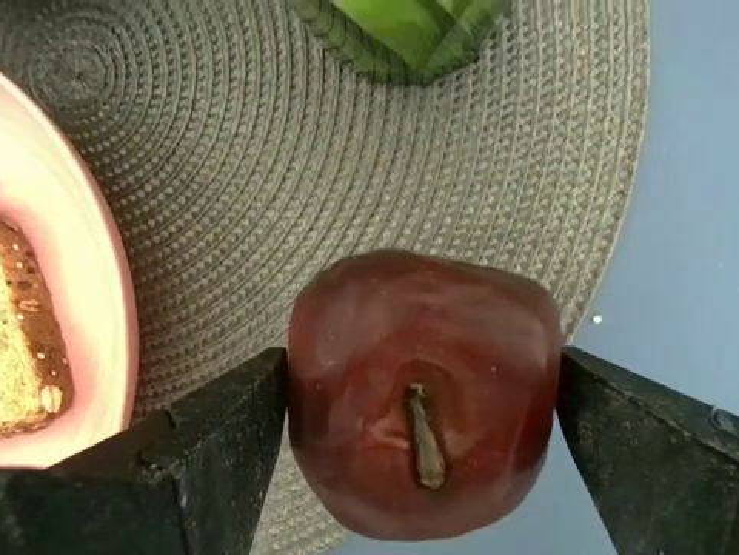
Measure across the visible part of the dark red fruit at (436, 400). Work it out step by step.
True size ≈ 5.1 cm
Edge pixels: (290, 382), (551, 415)
Size in pixels = √((551 − 290)² + (415 − 382)²) = 263 px
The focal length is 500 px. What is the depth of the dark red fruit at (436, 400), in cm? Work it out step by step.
Depth = focal length × true size / size in pixels = 500 × 5.1 / 263 = 9.7 cm
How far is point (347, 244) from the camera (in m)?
0.160
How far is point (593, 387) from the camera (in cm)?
8.8
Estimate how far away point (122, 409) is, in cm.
14.2
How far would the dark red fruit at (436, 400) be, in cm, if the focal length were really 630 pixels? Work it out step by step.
Depth = focal length × true size / size in pixels = 630 × 5.1 / 263 = 12.2 cm
